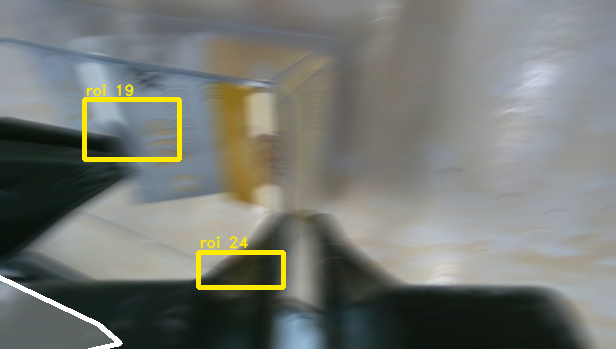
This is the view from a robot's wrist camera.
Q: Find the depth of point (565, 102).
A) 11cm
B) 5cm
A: A
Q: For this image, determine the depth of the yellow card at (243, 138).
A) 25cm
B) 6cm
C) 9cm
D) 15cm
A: D
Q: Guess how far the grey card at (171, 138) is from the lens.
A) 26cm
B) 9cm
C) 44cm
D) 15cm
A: D
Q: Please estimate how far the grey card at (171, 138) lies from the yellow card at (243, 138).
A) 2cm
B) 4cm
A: B
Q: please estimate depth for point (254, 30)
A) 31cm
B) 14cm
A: B
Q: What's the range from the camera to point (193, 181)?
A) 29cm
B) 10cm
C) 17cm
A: C
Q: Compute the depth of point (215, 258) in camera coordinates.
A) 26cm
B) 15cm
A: A
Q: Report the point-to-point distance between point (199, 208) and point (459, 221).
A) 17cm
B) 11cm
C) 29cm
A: A
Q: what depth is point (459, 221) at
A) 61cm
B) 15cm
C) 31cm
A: B
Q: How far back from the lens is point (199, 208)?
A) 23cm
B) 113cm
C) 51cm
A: A
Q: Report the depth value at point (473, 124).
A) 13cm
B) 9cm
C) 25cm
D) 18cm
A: A
